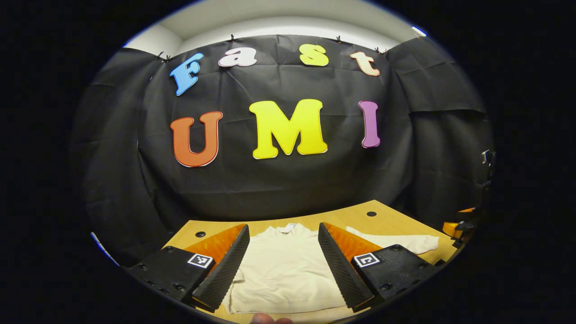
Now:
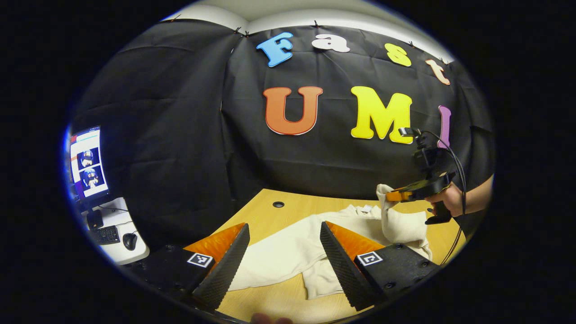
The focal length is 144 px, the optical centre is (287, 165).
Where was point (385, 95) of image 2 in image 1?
[289, 105]
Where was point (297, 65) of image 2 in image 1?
[201, 90]
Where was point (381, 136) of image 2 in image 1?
[287, 151]
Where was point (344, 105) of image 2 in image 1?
[244, 126]
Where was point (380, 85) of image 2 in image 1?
[283, 95]
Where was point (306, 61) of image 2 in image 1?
[210, 84]
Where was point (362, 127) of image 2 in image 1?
[264, 146]
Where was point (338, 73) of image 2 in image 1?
[238, 91]
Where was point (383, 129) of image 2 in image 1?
[288, 144]
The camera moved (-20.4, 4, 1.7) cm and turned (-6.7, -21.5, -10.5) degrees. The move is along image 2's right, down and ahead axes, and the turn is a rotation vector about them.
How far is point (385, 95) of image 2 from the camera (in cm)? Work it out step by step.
Match in image 1: (289, 105)
Lens distortion: too large to triangulate
Estimated depth ≈ 53.6 cm
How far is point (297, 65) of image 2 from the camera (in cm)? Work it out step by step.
Match in image 1: (201, 90)
Lens distortion: too large to triangulate
Estimated depth ≈ 63.3 cm
